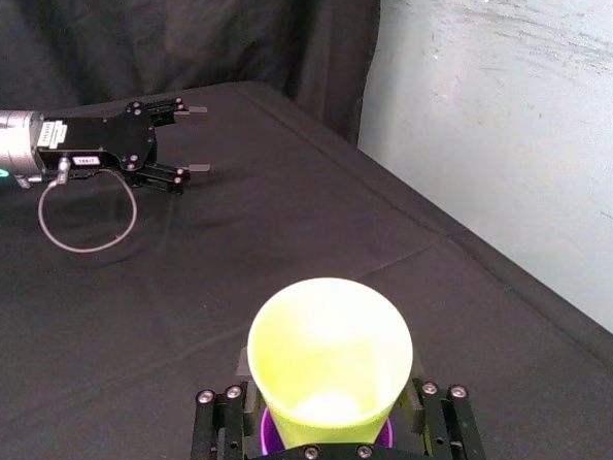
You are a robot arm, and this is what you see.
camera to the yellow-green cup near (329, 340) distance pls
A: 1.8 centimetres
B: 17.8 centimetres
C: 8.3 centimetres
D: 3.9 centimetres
B: 17.8 centimetres
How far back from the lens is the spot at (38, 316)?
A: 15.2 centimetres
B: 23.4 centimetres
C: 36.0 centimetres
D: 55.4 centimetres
C: 36.0 centimetres
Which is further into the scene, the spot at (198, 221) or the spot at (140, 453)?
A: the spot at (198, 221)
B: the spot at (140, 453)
A: the spot at (198, 221)
